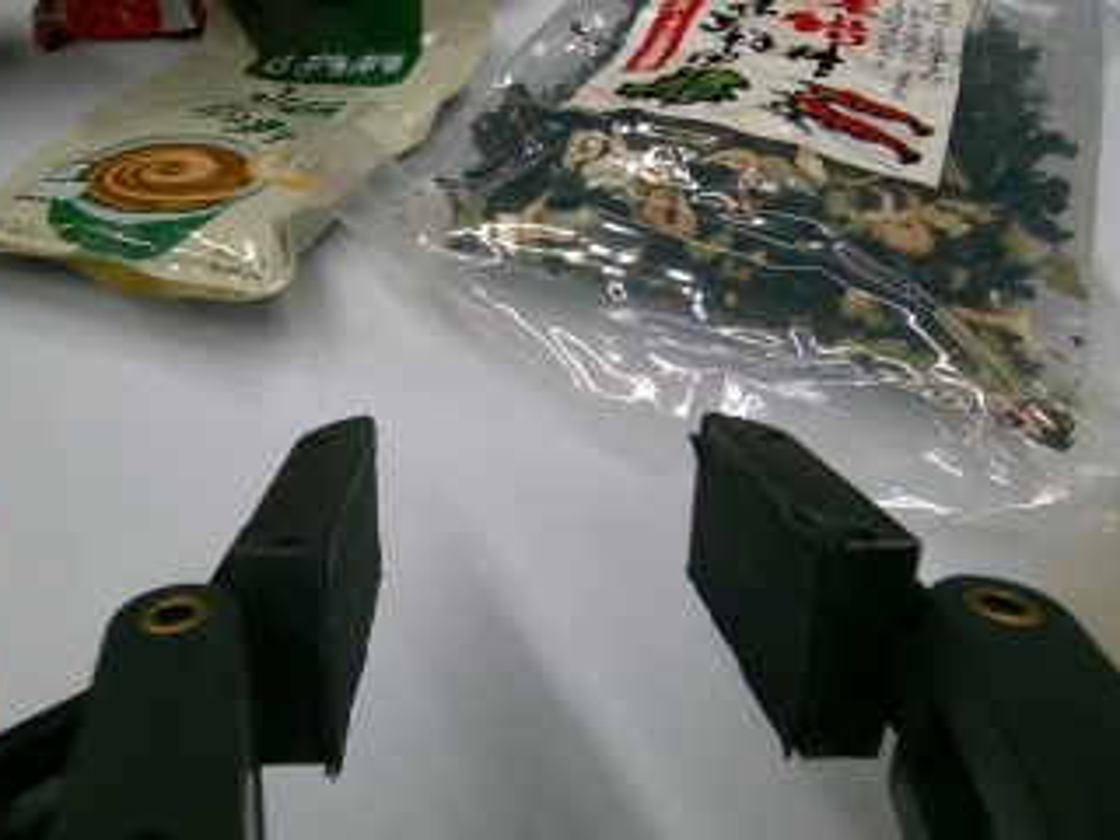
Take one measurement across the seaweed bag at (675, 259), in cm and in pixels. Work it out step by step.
Real span ≈ 15.4 cm
Edges: (432, 259), (1086, 259)
Span in pixels = 1086 - 432 = 654 px
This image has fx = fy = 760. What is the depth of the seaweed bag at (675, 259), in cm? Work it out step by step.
Distance = focal length · real span / span in pixels = 760 · 15.4 / 654 = 17.9 cm
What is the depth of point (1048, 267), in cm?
17.3
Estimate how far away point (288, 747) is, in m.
0.072
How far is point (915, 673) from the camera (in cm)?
6.8
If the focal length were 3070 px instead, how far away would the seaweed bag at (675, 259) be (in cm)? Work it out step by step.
Distance = focal length · real span / span in pixels = 3070 · 15.4 / 654 = 72.3 cm
